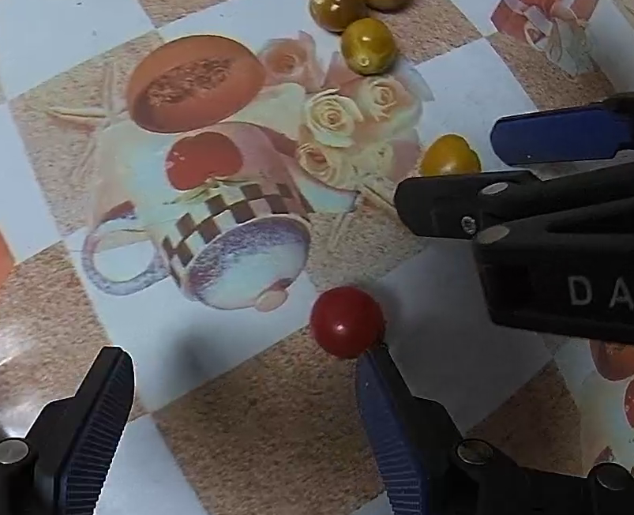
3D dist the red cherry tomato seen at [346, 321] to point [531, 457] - 94 mm
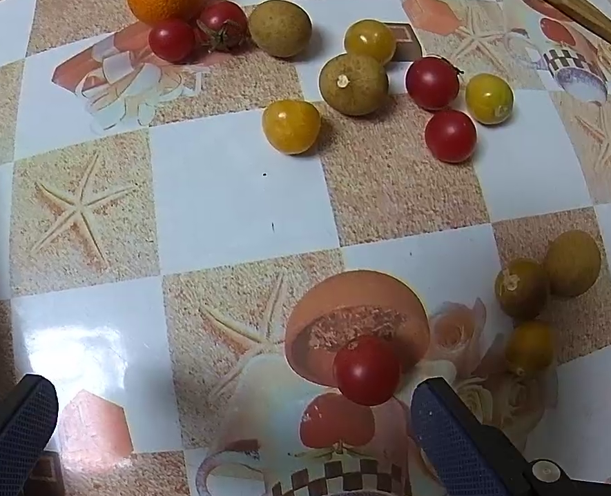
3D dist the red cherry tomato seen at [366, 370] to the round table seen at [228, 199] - 79 mm
